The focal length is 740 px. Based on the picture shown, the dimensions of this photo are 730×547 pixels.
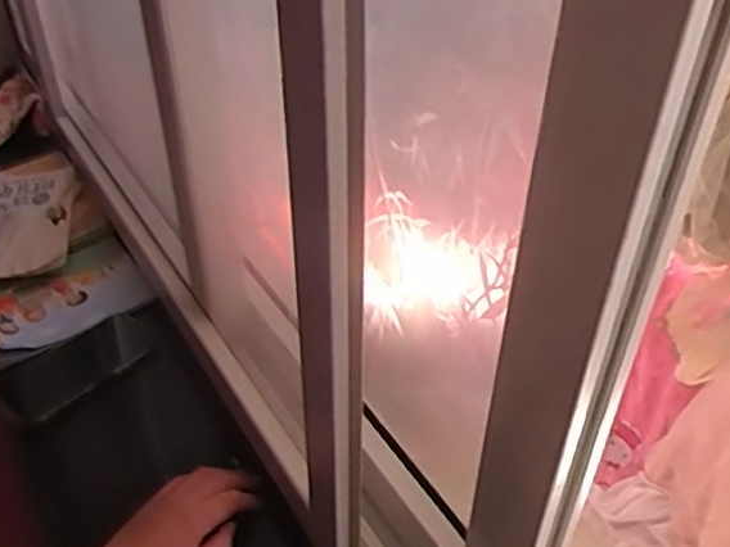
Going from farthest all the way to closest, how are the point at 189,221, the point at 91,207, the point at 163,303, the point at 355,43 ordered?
the point at 91,207 > the point at 163,303 > the point at 189,221 > the point at 355,43

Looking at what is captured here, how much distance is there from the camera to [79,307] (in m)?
0.84

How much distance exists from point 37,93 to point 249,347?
2.205 feet

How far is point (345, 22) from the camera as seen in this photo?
32.3 cm

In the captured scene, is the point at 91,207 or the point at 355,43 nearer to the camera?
the point at 355,43

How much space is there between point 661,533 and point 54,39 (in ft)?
3.31

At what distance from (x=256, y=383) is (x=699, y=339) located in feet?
1.40

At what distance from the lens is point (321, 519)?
56.9cm

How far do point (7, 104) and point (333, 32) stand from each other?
105.4 centimetres

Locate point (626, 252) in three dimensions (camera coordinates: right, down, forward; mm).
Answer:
(103, -8, 298)

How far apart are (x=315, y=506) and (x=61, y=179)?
2.132 ft

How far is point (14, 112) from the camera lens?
116.7 cm

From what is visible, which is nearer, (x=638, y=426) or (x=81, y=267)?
(x=81, y=267)

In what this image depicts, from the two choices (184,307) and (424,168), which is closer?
(424,168)

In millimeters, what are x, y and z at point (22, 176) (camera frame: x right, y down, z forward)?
(-472, -134, 1000)

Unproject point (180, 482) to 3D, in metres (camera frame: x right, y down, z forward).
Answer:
(-0.159, 0.180, 0.632)

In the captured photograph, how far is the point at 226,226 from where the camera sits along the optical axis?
0.71 metres

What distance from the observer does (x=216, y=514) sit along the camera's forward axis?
609 millimetres

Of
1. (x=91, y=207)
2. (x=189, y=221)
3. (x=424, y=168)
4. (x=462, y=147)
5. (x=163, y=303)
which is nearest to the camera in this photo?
(x=462, y=147)

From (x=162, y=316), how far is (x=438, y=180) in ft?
1.65

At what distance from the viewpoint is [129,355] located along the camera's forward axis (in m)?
0.80

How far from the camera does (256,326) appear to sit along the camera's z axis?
29.60 inches

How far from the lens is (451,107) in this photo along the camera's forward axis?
39.3cm
